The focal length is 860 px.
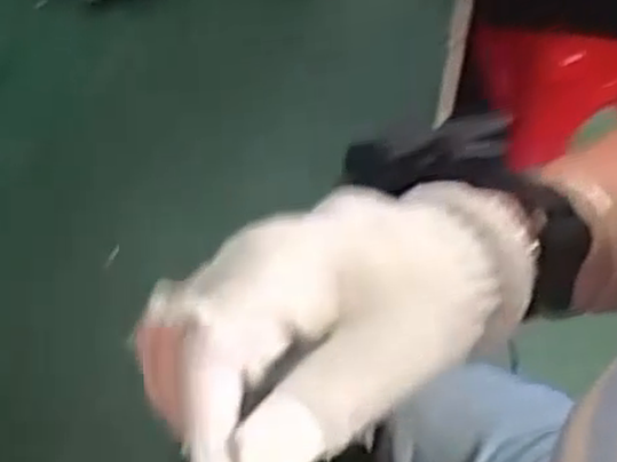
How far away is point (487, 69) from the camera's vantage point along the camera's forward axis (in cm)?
103.6

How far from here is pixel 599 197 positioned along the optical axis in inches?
14.86

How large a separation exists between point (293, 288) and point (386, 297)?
0.101 ft

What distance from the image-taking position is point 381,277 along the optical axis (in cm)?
28.7

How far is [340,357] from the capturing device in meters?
0.273

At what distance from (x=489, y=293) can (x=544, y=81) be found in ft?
2.724

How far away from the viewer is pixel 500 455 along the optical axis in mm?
539

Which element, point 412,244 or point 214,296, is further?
point 412,244

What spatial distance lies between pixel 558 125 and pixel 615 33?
0.139 meters

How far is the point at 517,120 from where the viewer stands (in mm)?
1128

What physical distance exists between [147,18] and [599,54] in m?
0.626

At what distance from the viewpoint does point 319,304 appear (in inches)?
10.96

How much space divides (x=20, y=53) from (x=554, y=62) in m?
0.673

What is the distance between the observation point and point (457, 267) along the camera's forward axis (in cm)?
30.1

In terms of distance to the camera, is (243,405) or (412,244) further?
(412,244)

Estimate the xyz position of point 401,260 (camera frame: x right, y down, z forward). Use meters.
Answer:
(0.030, 0.010, 0.292)

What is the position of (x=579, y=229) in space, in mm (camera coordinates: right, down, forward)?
(99, 0, 341)

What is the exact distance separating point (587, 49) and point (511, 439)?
65.0 centimetres

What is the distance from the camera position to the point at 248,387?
0.883ft

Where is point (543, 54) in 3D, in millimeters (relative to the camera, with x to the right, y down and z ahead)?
(262, -200, 1054)
